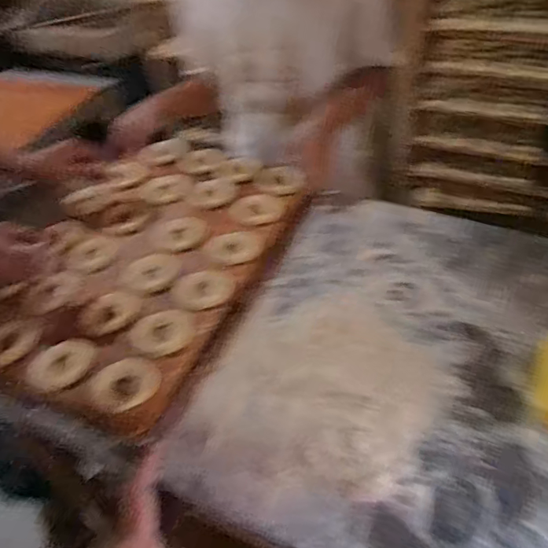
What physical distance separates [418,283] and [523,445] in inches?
11.84

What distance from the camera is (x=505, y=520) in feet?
1.830

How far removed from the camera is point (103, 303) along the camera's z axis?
2.652ft

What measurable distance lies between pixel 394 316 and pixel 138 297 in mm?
421

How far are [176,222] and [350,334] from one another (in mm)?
412

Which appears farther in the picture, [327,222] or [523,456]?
[327,222]

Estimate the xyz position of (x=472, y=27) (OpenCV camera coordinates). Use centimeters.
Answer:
(62.7, -78.2, 149.8)

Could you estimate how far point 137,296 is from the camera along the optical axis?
822 mm

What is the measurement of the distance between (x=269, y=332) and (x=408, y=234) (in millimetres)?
336

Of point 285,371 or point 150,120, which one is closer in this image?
point 285,371

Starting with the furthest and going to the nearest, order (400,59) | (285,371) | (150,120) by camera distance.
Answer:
(400,59), (150,120), (285,371)

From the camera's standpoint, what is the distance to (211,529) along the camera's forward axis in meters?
0.594

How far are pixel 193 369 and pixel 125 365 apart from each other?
0.098 metres

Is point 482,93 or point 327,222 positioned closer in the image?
point 327,222

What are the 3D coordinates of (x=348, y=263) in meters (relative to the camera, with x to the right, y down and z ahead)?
(0.132, -0.018, 0.853)

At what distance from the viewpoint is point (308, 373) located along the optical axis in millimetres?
710

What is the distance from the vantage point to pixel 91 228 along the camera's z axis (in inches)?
39.12

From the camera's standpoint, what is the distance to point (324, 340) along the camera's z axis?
0.747 m

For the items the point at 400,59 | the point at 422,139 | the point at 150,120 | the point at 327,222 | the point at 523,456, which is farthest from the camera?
the point at 422,139

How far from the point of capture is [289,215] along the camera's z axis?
0.920 metres

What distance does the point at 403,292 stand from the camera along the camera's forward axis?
803 mm

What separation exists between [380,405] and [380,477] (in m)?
0.097

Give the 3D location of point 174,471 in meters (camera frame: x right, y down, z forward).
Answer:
(-0.127, 0.252, 0.631)
